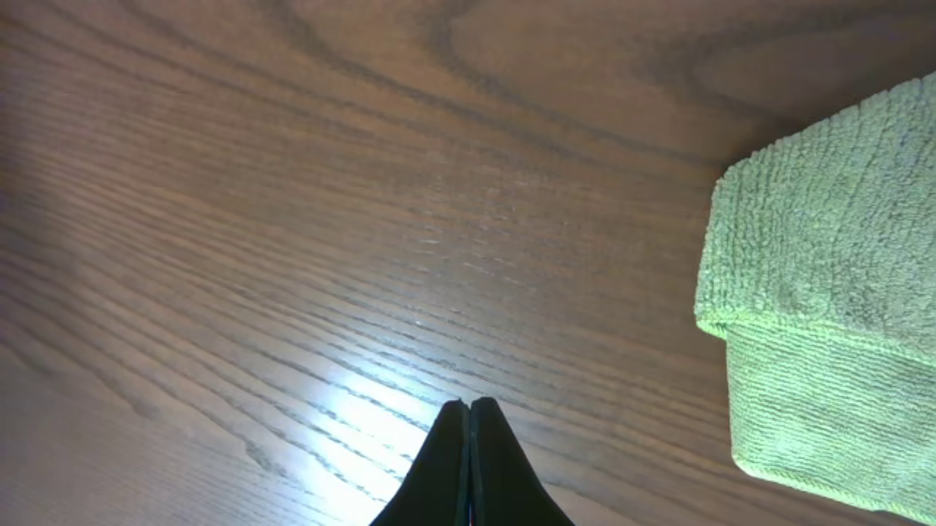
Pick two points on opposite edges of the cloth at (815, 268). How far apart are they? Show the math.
Physical size ~ 14.1 cm
Edges: (815, 124), (815, 493)
Apparent size = 493 - 124 = 369 px
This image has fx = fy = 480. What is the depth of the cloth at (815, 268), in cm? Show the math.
Distance from the camera = focal length * physical size / apparent size = 480 * 14.1 / 369 = 18.3 cm
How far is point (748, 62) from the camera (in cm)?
19.3
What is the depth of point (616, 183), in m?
0.209
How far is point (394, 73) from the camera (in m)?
0.231
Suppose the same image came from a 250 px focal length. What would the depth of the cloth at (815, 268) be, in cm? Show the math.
Distance from the camera = focal length * physical size / apparent size = 250 * 14.1 / 369 = 9.6 cm
